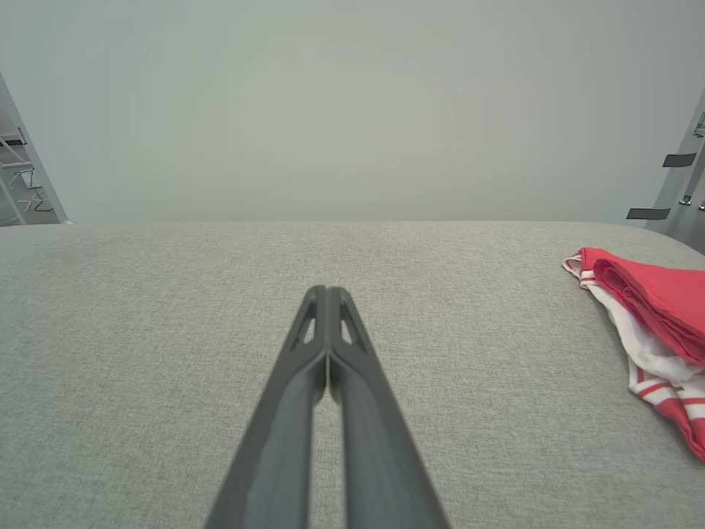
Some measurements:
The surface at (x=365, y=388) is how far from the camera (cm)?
about 7.1 cm

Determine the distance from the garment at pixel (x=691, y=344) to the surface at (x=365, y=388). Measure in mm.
about 252 mm

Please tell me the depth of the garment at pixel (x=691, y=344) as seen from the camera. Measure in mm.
about 226 mm

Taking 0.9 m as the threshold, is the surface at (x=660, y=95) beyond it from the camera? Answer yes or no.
no

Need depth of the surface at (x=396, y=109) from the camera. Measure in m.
about 0.586 m

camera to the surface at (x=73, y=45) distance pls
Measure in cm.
about 56.5 cm

